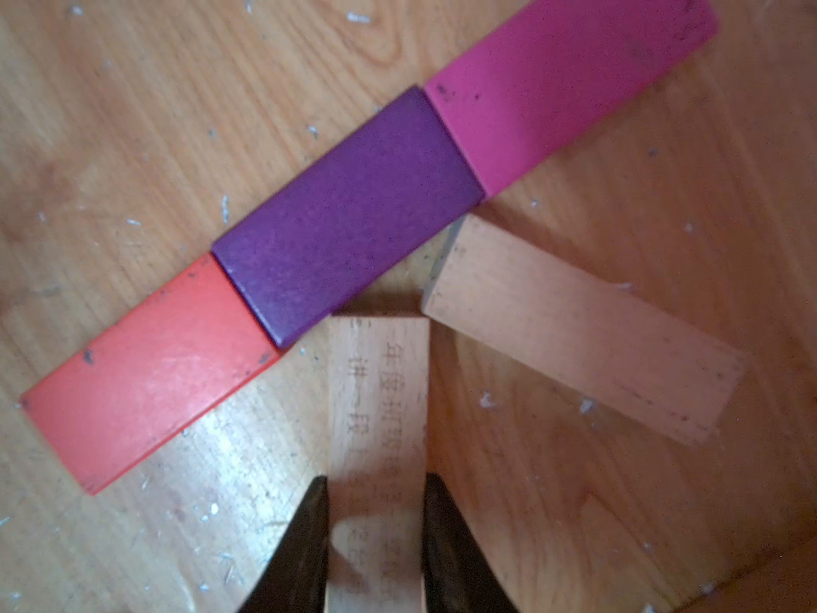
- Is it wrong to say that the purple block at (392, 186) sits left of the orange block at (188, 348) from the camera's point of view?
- Yes.
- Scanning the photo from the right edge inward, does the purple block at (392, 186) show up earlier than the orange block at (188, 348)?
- Yes.
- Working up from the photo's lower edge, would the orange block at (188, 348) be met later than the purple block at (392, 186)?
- No.
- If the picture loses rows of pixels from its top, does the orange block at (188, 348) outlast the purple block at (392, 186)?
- Yes.
